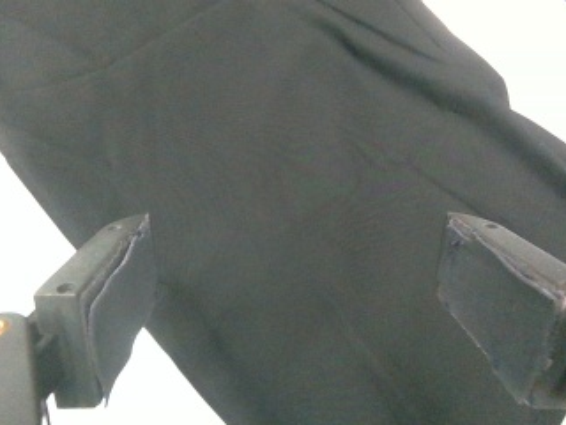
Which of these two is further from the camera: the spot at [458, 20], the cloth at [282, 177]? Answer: the spot at [458, 20]
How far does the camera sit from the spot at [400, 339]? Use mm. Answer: 145 millimeters
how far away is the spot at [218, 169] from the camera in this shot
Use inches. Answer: 6.1 inches
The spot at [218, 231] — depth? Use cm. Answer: 14.5 centimeters
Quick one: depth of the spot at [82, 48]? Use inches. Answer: 6.7 inches
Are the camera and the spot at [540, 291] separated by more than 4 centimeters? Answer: yep
